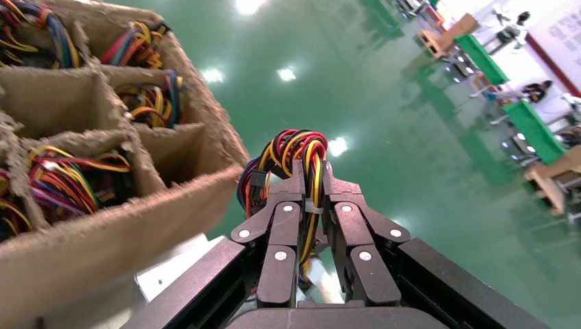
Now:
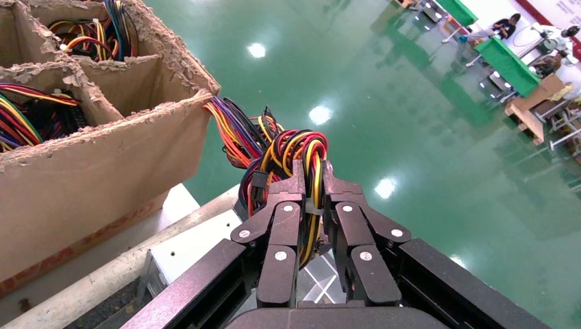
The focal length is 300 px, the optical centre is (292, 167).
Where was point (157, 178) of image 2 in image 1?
[182, 233]
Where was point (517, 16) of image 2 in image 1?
[549, 83]
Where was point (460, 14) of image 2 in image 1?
[491, 72]
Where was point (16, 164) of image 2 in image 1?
[77, 234]
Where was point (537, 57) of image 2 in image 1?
[565, 126]
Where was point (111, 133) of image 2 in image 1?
[155, 208]
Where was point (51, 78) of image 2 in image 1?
[113, 143]
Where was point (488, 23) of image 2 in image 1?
[518, 85]
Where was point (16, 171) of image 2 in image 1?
[75, 239]
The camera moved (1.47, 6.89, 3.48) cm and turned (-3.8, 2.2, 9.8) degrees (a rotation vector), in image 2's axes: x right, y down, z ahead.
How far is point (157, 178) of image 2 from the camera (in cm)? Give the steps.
Same point in image 1: (182, 233)
Lens distortion: small
With the camera's turn undone = (182, 233) rotated by (3.8, -2.2, -9.8) degrees = (182, 232)
Shift in y = 232 - 178 = 54 px
Pixels from centre = 232 - 167 = 65 px
Depth = (focal length × move down - pixels from centre × move ahead) / shift = (300 × 6.89 - 65 × 3.48) / 54 = (2067 - 226.2) / 54 = 1840.8 / 54 = 34.1 cm
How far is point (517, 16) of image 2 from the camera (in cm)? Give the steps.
Same point in image 1: (549, 83)
Lens distortion: small
With the camera's turn undone = (549, 83) rotated by (3.8, -2.2, -9.8) degrees = (516, 22)
Shift in y = 22 - 16 = 6 px, too small to triangulate
Estimated depth ≈ 438.5 cm
